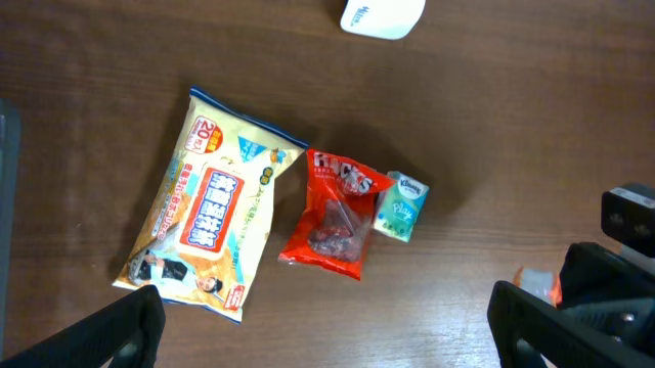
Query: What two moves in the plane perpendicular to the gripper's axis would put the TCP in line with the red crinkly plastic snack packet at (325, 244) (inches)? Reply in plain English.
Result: Aligning the claw with the red crinkly plastic snack packet at (325, 244) in the end effector's frame takes 0.1 inches left and 5.7 inches down.
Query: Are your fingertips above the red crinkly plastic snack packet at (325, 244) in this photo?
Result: No.
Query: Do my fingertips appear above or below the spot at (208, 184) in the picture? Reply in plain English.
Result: The fingertips appear below the spot at (208, 184) in the picture.
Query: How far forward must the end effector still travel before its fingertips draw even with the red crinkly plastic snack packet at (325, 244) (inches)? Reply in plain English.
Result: For the fingertips to be even with the red crinkly plastic snack packet, the arm must advance 8.9 inches.
